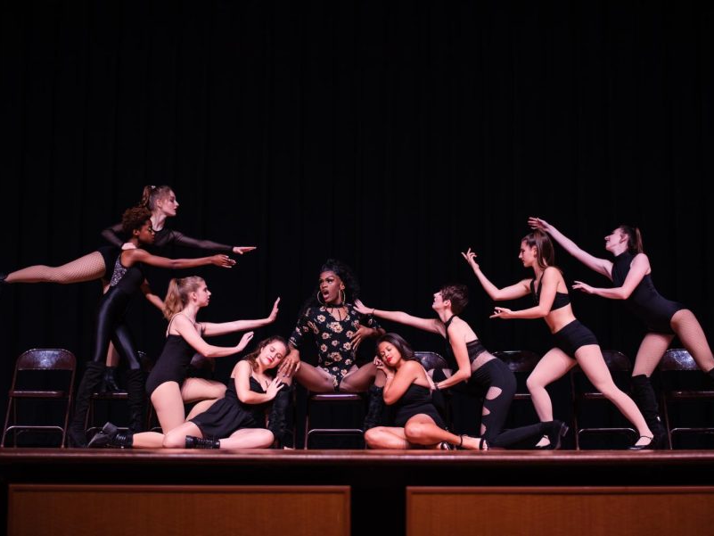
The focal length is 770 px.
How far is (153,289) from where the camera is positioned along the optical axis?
657 cm

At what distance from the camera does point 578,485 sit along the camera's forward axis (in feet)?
9.23

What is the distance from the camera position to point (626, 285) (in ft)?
16.5

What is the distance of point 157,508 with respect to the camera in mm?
2813

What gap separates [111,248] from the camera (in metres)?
5.43

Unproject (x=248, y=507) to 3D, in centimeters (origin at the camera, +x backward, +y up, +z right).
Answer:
(-282, -87, -40)

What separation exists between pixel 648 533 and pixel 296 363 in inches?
104

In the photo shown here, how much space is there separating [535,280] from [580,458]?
2544mm

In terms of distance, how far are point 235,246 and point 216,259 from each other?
3.33 feet

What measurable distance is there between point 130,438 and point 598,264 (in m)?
3.34

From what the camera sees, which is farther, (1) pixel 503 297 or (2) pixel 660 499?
(1) pixel 503 297

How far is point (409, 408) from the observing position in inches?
181

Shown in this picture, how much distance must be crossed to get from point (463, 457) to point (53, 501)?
150 centimetres

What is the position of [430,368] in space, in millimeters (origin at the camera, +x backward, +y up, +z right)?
(-5398, -707, 514)

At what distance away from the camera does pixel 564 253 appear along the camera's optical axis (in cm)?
662

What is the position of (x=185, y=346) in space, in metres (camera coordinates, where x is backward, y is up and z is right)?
(-4.86, -0.49, -1.08)

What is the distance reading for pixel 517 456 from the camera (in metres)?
2.78

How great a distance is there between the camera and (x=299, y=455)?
9.15 feet

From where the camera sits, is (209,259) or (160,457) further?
(209,259)

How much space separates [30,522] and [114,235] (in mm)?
2989
